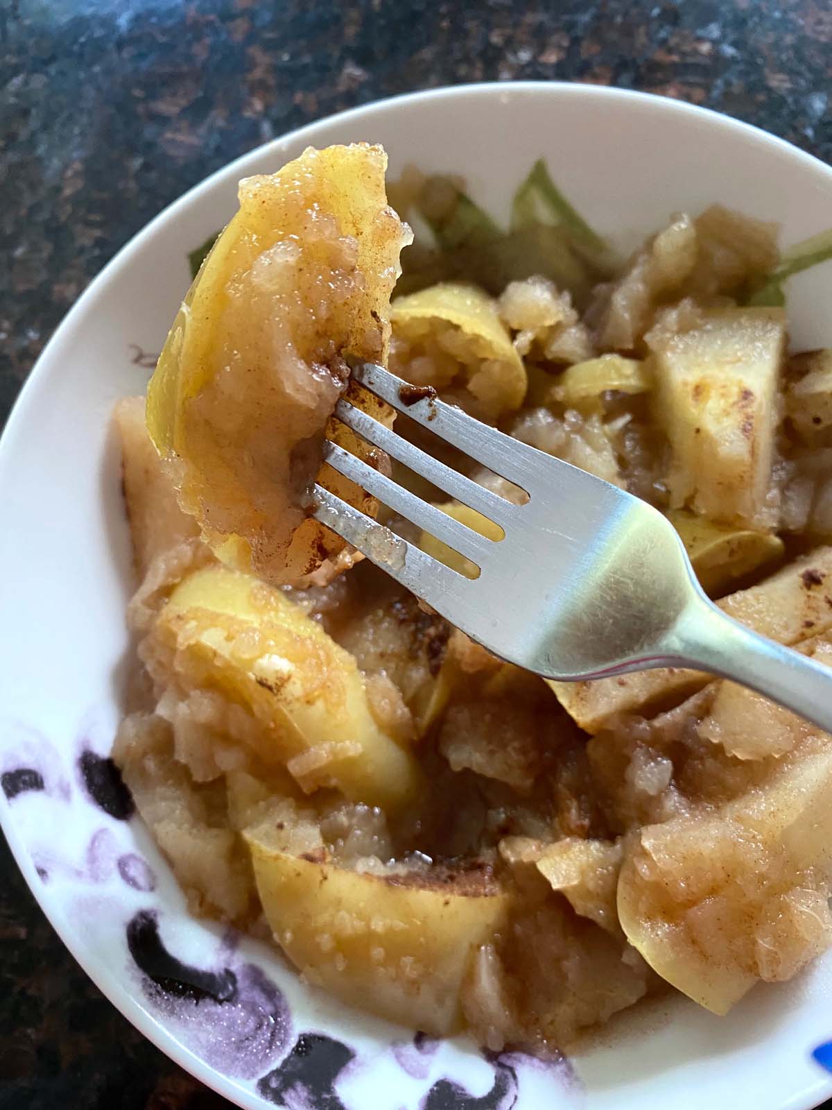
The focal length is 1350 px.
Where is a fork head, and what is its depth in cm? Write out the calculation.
Location: (543, 556)
Edge pixels: (327, 443), (674, 639)
Size in pixels = √((674 − 327)² + (639 − 443)²) = 399 px
True size ≈ 5.4 cm
Distance = focal length × true size / size in pixels = 1350 × 5.4 / 399 = 18.3 cm
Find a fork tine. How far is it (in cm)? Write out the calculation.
Location: (453, 427)
Edge pixels: (355, 366), (532, 473)
Size in pixels = √((532 − 355)² + (473 − 366)²) = 207 px
True size ≈ 2.9 cm
Distance = focal length × true size / size in pixels = 1350 × 2.9 / 207 = 18.9 cm
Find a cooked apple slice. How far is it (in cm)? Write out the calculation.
Location: (277, 356)
Edge pixels: (224, 560), (331, 147)
Size in pixels = √((331 − 224)² + (560 − 147)²) = 427 px
True size ≈ 5.8 cm
Distance = focal length × true size / size in pixels = 1350 × 5.8 / 427 = 18.3 cm
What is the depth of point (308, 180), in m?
0.18
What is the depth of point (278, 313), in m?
0.18
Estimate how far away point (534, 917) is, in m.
0.21
